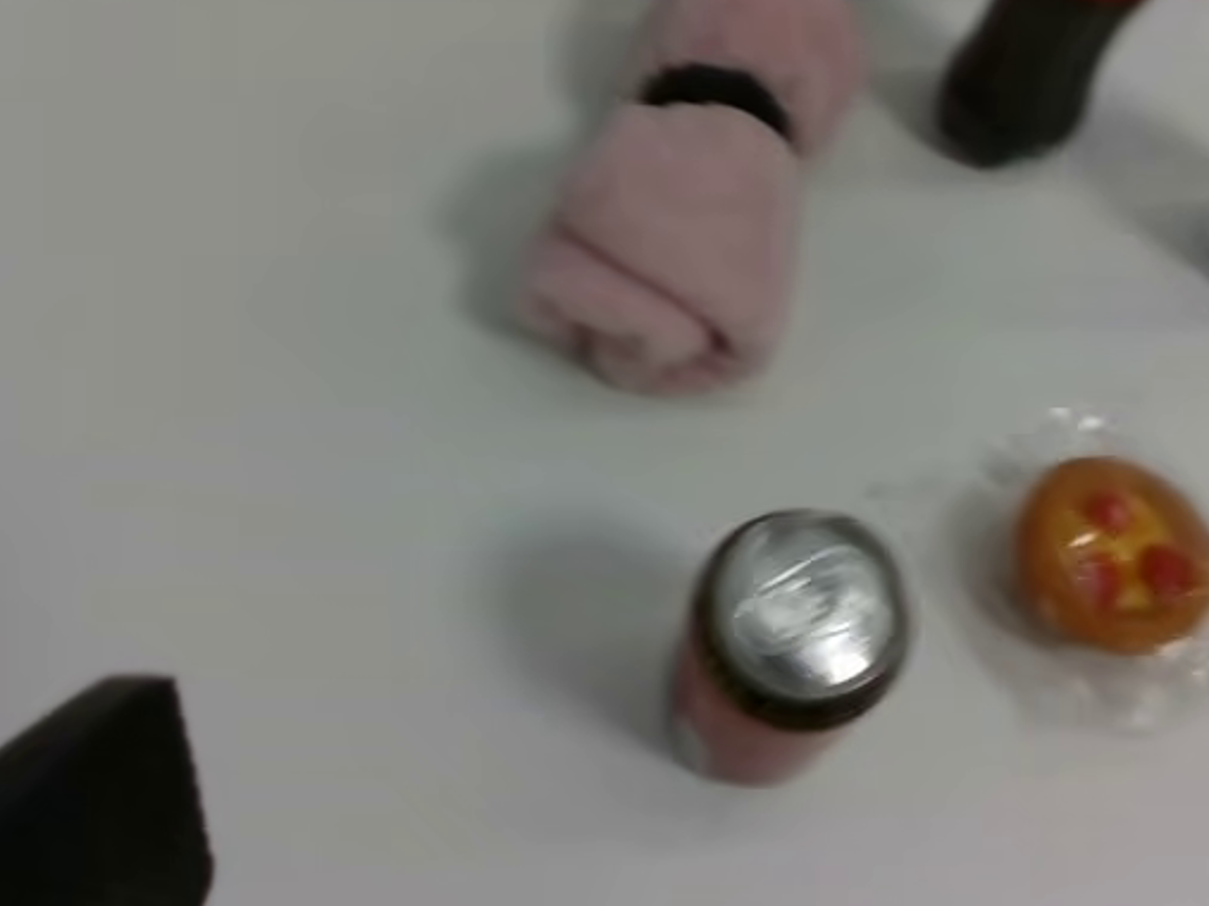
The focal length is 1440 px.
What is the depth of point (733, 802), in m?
0.48
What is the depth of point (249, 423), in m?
0.51
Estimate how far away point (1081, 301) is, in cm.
59.1
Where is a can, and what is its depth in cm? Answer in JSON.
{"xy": [795, 644], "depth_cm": 38.9}
